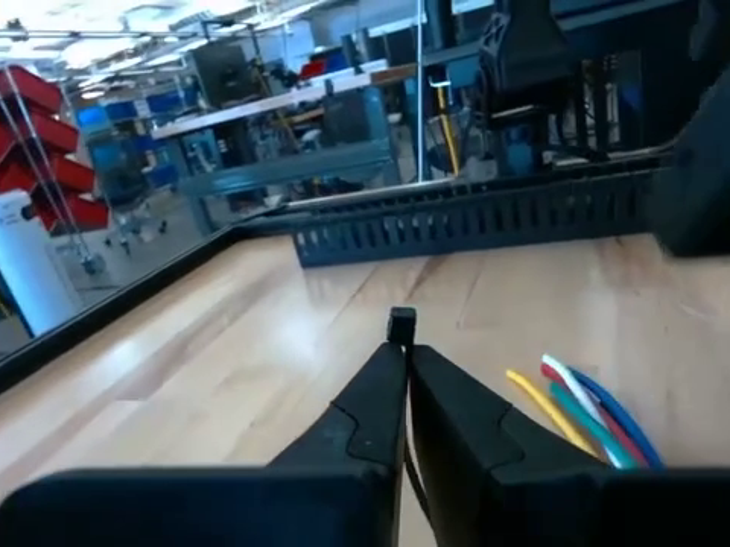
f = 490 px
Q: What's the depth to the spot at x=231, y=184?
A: Roughly 2764 millimetres
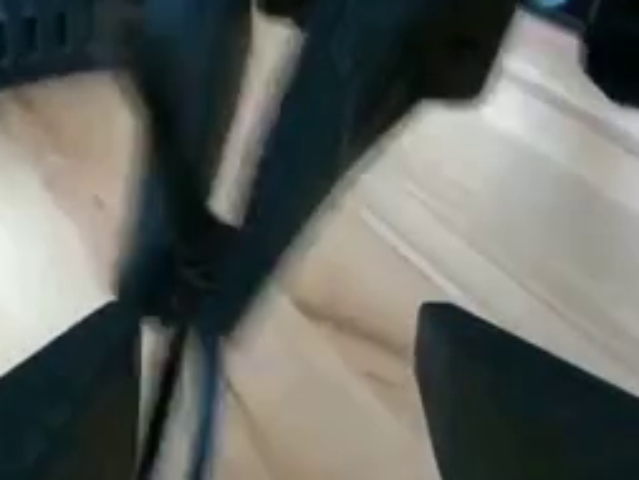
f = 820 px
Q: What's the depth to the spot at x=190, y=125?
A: Roughly 120 millimetres
